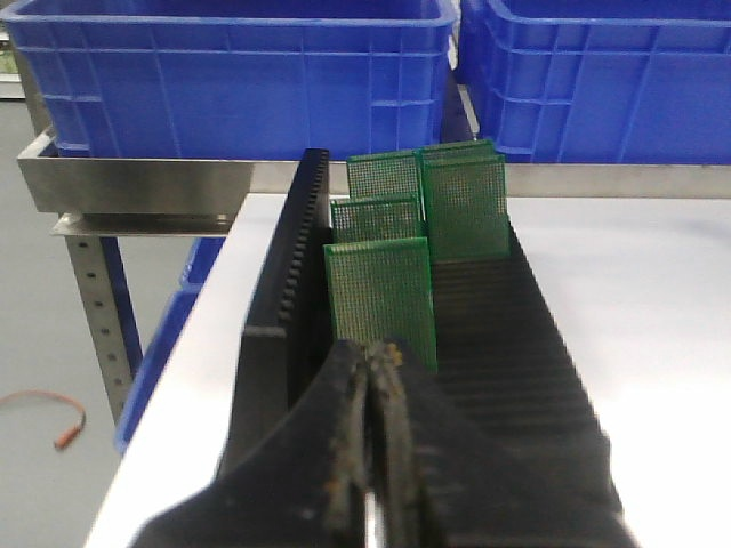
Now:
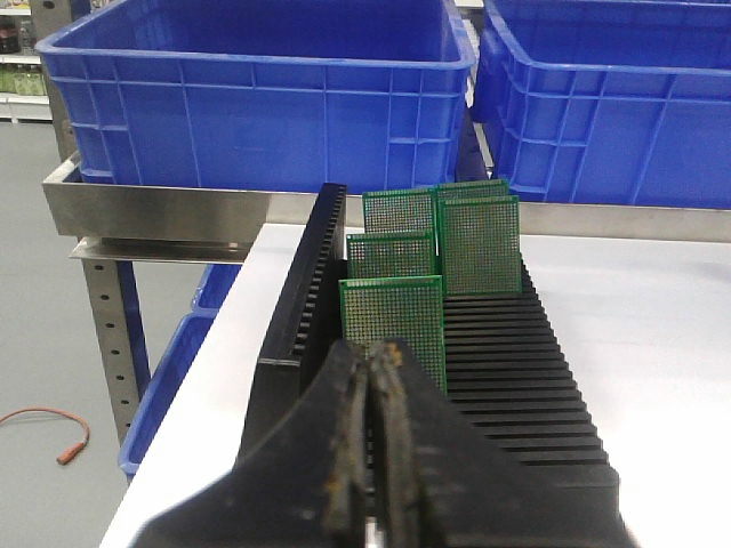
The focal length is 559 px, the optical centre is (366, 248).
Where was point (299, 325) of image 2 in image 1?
[284, 292]
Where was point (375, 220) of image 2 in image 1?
[359, 186]
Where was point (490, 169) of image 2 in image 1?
[476, 133]
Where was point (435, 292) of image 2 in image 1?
[422, 256]
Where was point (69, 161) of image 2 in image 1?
[43, 135]
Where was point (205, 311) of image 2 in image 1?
[194, 286]
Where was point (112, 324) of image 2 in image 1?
[100, 303]
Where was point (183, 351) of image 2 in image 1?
[172, 326]
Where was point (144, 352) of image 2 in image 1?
[135, 330]
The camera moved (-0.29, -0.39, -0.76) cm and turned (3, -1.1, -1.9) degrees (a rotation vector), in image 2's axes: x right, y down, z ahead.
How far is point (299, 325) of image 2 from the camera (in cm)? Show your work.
In image 1: (284, 292)
Lens distortion: small
Without the rotation = (284, 292) rotated by (-3, 1.1, 1.9) degrees = (293, 319)
Shift in x = 293 - 299 = -6 px, too small to triangulate
Estimated depth: about 29.4 cm
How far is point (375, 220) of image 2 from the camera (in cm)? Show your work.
In image 1: (359, 186)
Lens distortion: small
Without the rotation = (359, 186) rotated by (-3, 1.1, 1.9) degrees = (371, 215)
Shift in y = 215 - 220 = -5 px, too small to triangulate
Estimated depth: about 46.6 cm
